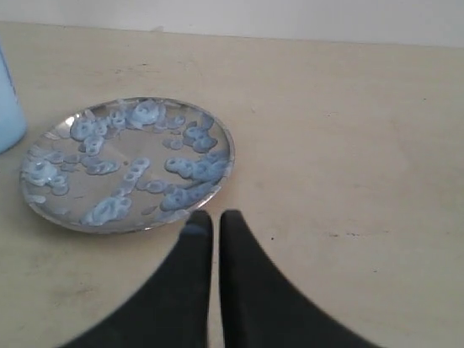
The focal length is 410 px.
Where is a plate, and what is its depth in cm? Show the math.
Position in the image: (130, 164)
Edge pixels: (20, 178), (233, 152)
Apparent size = √((233 - 20)² + (178 - 152)²) = 215 px
Physical size ≈ 19.1 cm
Depth = focal length × physical size / apparent size = 410 × 19.1 / 215 = 36.4 cm
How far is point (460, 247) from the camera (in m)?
0.318
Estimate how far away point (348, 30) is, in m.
0.641
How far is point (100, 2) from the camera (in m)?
0.677
